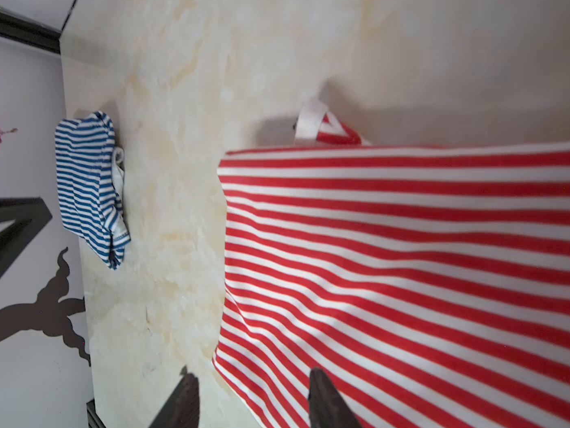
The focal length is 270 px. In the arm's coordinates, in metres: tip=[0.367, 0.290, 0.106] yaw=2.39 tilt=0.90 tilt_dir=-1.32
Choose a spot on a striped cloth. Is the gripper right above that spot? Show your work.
Striped cloth: at (91, 201)
Spot straight below the gripper: (346, 330)
Offset right in the image ≈ -0.367 m
Offset up in the image ≈ 0.080 m
Image right, in the arm's axes = (cos(yaw), sin(yaw)) = (cos(2.39), sin(2.39)) = (-0.731, 0.683)
Image up, in the arm's axes = (-sin(yaw), cos(yaw)) = (-0.683, -0.731)
Move = offset right × image right + offset up × image up = -0.367 × (-0.731, 0.683) + 0.080 × (-0.683, -0.731) = (0.214, -0.309) m
New position = tip + move = (0.367, 0.290) + (0.214, -0.309) = (0.581, -0.019) m
Length of the move = √(0.214² + (-0.309)²) = 0.376 m
Lined up (within 0.02 m)? 0.376 ≥ 0.02, so no
